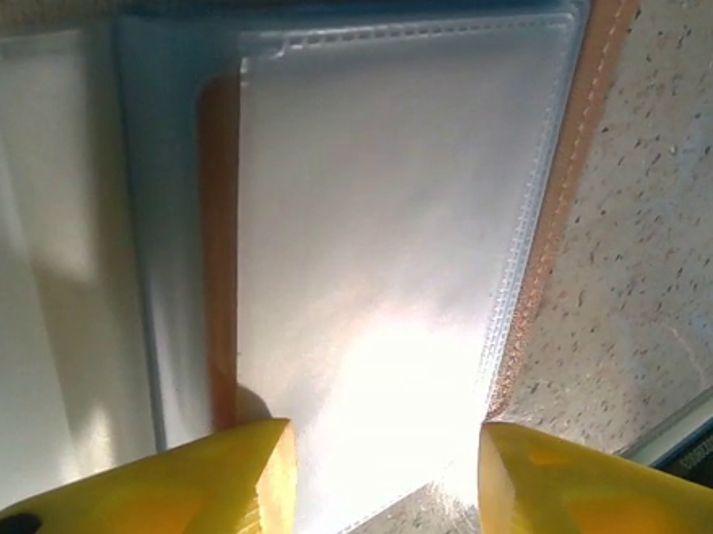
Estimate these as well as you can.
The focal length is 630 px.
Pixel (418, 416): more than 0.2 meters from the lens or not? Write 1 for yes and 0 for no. 0
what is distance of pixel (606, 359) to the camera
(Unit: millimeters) Roughly 200 millimeters
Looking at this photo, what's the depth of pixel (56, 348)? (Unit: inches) Roughly 3.1 inches
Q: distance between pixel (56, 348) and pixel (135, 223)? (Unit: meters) Roughly 0.019 meters
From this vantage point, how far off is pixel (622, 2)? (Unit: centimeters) Roughly 11.0 centimeters
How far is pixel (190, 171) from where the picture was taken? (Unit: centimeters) Roughly 7.0 centimeters
